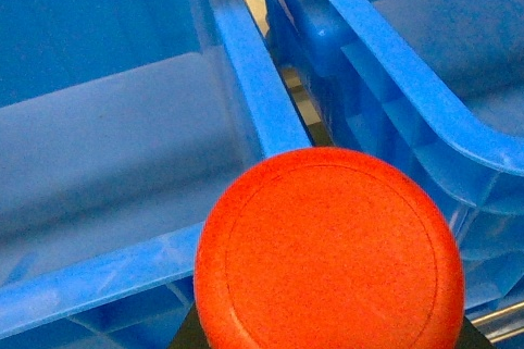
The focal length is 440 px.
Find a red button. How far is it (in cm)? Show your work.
Pixel: (332, 277)
Endpoints: (195, 274), (463, 274)
Size in pixels = 463 - 195 = 268 px
Physical size ~ 3.8 cm
Distance = focal length * physical size / size in pixels = 440 * 3.8 / 268 = 6.2 cm
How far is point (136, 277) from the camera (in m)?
0.118
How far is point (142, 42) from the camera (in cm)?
41.1
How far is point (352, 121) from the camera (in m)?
0.235
